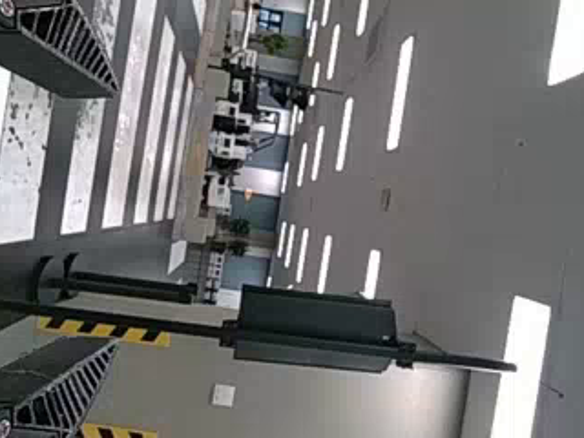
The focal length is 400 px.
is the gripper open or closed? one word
Open
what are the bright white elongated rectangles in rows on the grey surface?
ceiling lights
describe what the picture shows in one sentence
A sideways view of a large indoor space with rows of lit ceiling lights, a striped floor, desks and equipment in the background, a dark pole-like fixture up close, and dark ribbed gripper fingers at the left edge.
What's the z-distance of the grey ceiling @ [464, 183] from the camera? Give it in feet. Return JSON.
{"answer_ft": 9.6}
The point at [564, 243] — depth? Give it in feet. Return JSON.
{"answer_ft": 6.6}
